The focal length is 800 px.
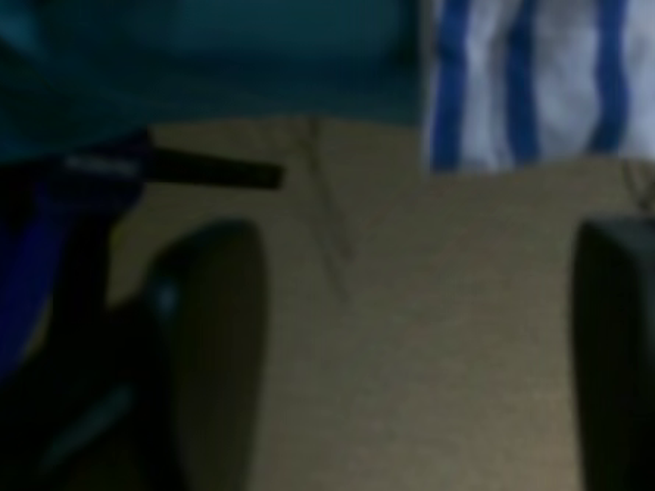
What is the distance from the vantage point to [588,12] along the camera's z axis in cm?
14.9

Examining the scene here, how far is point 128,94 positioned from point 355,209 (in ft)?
2.56

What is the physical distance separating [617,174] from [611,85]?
77.4cm

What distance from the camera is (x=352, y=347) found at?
0.99 m

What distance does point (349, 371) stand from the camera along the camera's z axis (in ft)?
3.25

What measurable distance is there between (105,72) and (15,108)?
0.105 feet

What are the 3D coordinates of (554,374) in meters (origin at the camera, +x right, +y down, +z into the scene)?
(0.264, 0.149, 0.893)

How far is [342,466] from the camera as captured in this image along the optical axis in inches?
39.23

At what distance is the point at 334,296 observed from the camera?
39.33 inches

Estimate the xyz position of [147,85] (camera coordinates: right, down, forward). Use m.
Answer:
(-0.042, -0.038, 0.210)

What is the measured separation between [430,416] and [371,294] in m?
0.17

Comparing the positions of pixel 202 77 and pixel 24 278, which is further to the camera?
pixel 24 278

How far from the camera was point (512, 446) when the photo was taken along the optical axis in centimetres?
91.2

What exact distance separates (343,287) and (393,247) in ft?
0.27

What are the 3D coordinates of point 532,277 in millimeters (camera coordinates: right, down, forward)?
(237, 36, 904)

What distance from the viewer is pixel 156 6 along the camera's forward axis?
198 mm

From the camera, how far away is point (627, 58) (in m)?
0.15

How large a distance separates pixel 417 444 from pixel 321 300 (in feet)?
0.70

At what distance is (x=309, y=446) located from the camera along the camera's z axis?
3.322 feet
